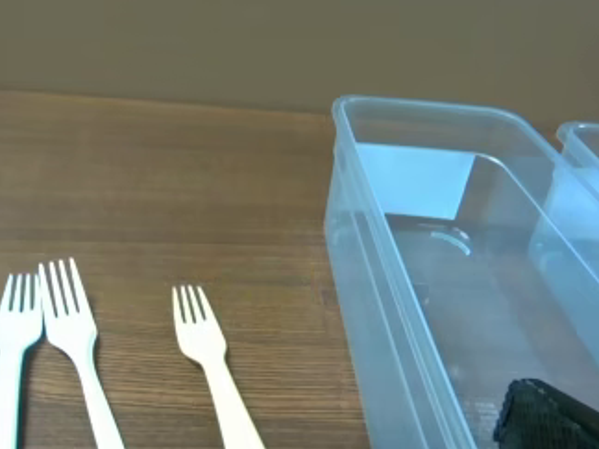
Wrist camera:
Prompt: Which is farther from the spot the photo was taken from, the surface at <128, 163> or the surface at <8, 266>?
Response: That's the surface at <128, 163>.

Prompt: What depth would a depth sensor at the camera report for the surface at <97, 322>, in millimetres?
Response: Looks like 338 mm.

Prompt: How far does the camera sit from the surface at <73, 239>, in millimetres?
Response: I'd say 396 mm.

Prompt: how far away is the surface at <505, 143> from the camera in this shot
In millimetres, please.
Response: The camera is 432 mm from the surface at <505, 143>.

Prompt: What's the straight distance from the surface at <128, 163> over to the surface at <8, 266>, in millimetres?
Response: ~155 mm

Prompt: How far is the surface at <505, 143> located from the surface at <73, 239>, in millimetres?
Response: Straight line: 305 mm.

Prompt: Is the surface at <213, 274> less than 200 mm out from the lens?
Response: No

